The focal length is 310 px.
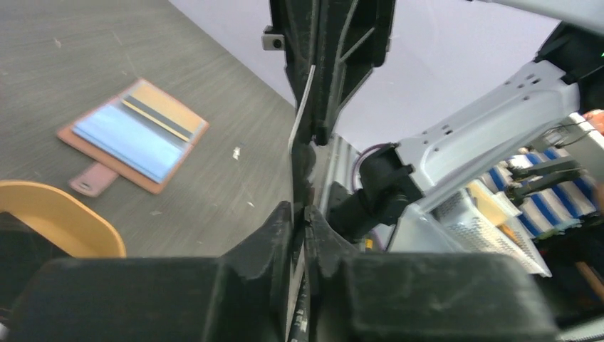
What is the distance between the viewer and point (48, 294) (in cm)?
3.2

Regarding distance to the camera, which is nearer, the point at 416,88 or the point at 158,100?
the point at 158,100

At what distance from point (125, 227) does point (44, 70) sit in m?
0.203

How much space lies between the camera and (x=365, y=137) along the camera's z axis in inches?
29.30

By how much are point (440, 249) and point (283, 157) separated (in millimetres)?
437

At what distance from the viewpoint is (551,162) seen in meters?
1.153

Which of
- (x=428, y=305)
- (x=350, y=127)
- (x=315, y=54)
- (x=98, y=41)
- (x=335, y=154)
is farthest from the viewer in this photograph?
(x=350, y=127)

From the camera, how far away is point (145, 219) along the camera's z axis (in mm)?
290

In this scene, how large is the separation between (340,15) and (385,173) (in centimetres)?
30.3

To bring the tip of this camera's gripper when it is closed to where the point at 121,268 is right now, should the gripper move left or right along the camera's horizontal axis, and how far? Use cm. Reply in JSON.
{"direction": "left", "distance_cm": 1.7}

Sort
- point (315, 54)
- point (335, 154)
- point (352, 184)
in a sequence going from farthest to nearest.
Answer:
point (335, 154) → point (352, 184) → point (315, 54)

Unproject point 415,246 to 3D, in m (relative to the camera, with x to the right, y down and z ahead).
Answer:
(0.232, 0.151, 0.627)

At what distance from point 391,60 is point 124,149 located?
0.533 metres

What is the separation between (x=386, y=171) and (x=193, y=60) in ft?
1.248

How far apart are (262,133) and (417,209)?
44.6 centimetres

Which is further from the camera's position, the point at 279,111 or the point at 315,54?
the point at 279,111

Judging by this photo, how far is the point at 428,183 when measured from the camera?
0.395 meters

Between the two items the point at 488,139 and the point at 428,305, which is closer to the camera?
the point at 428,305

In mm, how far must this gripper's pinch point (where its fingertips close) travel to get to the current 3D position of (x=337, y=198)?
389

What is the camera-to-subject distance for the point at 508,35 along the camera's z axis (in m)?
0.573

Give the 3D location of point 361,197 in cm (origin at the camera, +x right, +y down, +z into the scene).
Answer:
(8.8, 3.5, 45.5)

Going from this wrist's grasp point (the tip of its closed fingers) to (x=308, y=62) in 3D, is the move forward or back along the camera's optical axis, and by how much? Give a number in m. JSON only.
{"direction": "back", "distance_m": 0.018}

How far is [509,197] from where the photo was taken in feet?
4.178

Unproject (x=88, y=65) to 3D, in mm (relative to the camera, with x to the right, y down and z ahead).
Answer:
(-258, -130, 369)

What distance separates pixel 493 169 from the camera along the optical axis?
4.327 ft

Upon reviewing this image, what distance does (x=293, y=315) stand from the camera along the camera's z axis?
32.9 centimetres

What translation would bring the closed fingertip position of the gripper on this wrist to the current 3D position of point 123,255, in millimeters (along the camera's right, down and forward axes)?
(-122, 40, 64)
